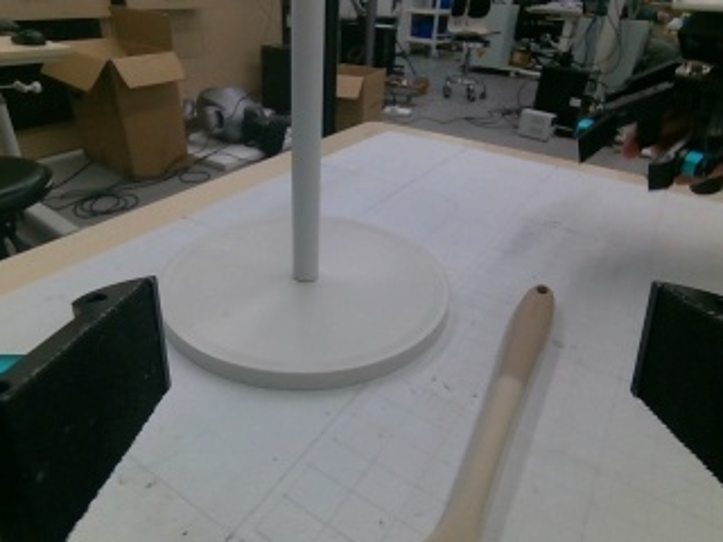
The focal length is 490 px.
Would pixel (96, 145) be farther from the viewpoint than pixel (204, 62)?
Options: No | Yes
No
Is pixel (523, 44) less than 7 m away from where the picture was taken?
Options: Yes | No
Yes
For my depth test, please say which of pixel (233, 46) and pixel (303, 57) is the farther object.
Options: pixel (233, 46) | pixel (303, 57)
pixel (233, 46)
